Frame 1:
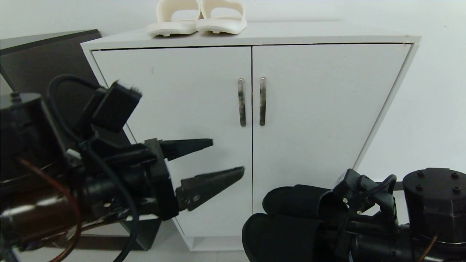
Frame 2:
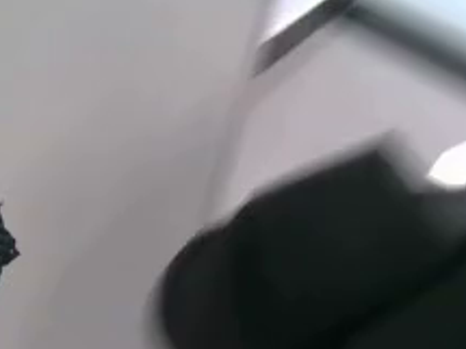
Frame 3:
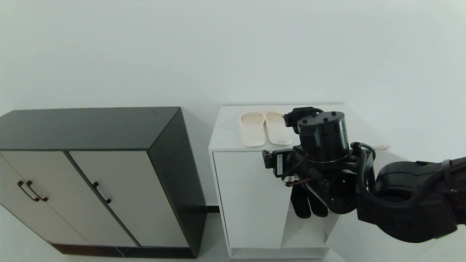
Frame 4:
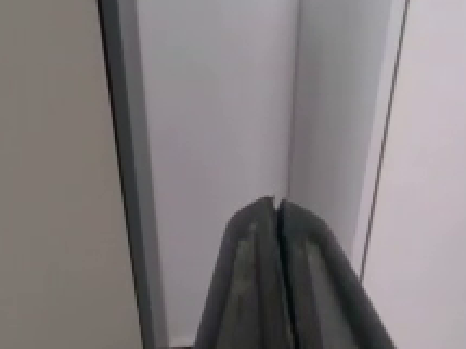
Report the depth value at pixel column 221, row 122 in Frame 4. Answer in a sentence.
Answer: The range from the camera to pixel column 221, row 122 in Frame 4 is 81.6 centimetres.
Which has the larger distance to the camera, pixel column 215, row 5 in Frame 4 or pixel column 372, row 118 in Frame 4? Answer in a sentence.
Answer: Checking pixel column 215, row 5 in Frame 4 against pixel column 372, row 118 in Frame 4, the farther from the camera turns out to be pixel column 215, row 5 in Frame 4.
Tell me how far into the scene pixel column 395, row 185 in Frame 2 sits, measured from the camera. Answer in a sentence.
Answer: In camera coordinates, pixel column 395, row 185 in Frame 2 has a depth of 32.6 centimetres.
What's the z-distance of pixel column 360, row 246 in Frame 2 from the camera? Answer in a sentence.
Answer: The range from the camera to pixel column 360, row 246 in Frame 2 is 31.7 centimetres.
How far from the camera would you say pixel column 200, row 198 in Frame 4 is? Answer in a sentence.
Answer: The camera depth at pixel column 200, row 198 in Frame 4 is 87.3 centimetres.
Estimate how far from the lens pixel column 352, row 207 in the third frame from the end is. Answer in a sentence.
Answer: Seen from the camera, pixel column 352, row 207 in the third frame from the end lies at a depth of 32.6 centimetres.
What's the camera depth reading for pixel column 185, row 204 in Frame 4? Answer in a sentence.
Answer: Along the camera's viewing axis, pixel column 185, row 204 in Frame 4 is 87.8 centimetres out.
